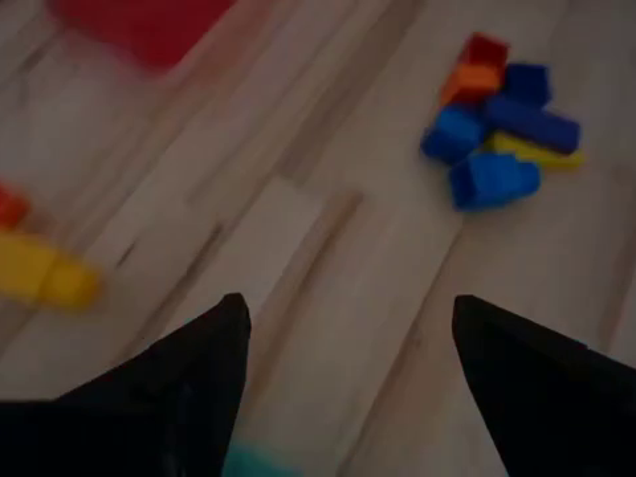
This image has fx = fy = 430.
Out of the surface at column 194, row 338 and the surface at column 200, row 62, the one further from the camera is the surface at column 200, row 62.
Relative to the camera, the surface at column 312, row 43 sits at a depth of 34.4 cm.
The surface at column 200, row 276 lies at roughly 27.8 cm from the camera.
